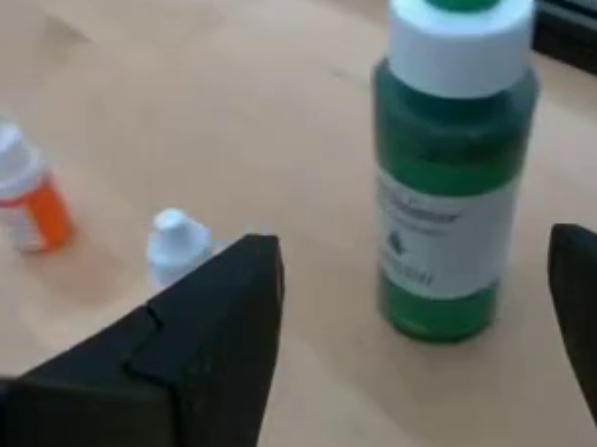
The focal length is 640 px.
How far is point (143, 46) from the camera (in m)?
0.283
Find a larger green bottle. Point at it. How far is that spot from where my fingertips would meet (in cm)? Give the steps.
Where the fingertips would meet: pixel (421, 250), depth ≈ 10.9 cm
Larger green bottle: pixel (457, 137), depth ≈ 12.8 cm
Forward = object depth − fingertip depth = 12.8 − 10.9 = 1.9 cm
Right of the fingertips ≈ 0.9 cm
Down from the fingertips ≈ -1.9 cm
Total distance = √(forward² + right² + down²) = √(1.9² + 0.9² + (-1.9)²) = 2.8 cm
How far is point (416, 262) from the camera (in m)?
0.156
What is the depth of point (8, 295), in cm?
18.9
